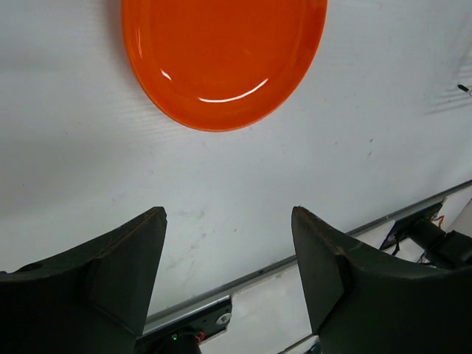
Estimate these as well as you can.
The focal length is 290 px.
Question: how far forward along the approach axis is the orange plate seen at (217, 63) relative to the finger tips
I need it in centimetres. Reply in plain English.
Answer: The gripper's remaining advance to be level with the orange plate seen at (217, 63) is 11.9 centimetres.

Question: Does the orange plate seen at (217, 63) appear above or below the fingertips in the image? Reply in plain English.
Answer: The orange plate seen at (217, 63) appears above the fingertips in the image.

